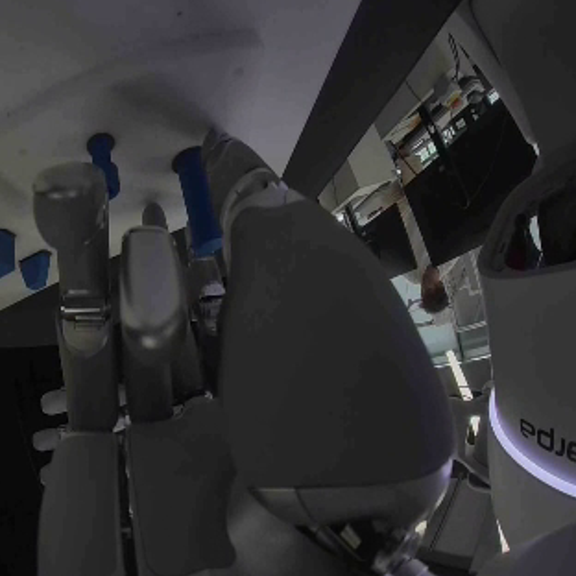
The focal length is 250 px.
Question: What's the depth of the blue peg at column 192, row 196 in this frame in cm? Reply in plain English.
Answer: About 10.7cm.

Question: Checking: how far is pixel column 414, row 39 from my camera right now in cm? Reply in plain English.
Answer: Its depth is about 12.0cm.

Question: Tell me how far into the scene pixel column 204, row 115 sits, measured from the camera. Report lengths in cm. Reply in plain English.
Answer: I'd say 9.8cm.

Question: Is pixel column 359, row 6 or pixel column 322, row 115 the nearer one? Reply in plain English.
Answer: I'd say pixel column 359, row 6.

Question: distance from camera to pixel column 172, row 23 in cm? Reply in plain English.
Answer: It's roughly 5.5cm from the lens.

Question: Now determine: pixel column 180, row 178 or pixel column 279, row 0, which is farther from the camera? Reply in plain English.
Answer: Looks like pixel column 180, row 178.

